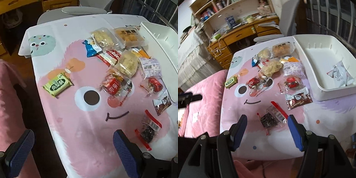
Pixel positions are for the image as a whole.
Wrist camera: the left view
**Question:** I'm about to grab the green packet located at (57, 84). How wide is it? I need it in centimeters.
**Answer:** Somewhere near 4.2 cm.

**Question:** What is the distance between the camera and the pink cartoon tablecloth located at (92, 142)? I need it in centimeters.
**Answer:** It's about 25.9 cm away.

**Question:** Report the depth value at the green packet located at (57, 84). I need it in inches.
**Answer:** It's about 11.5 in away.

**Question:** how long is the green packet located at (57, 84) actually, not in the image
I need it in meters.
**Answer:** Looks like 0.064 m.

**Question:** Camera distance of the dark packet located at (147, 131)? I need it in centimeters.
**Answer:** Roughly 26.4 cm from the viewpoint.

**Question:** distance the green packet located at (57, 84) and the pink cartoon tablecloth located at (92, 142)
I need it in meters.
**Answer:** I get 0.165 m.

